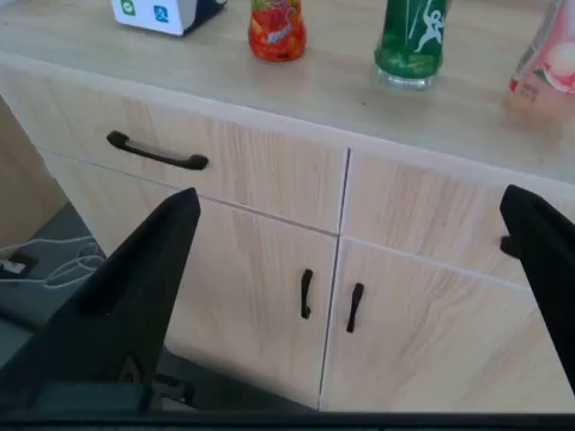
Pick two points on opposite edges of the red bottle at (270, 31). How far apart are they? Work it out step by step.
Actual span ≈ 6.2 cm
Opposite edges: (248, 31), (306, 31)
Span in the image = 306 - 248 = 58 px
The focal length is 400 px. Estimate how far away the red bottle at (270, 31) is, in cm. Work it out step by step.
Depth = focal length × actual span / span in the image = 400 × 6.2 / 58 = 42.8 cm
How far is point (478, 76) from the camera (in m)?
0.43
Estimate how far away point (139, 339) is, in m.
0.08
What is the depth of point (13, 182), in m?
1.38
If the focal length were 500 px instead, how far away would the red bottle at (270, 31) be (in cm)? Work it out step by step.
Depth = focal length × actual span / span in the image = 500 × 6.2 / 58 = 53.4 cm
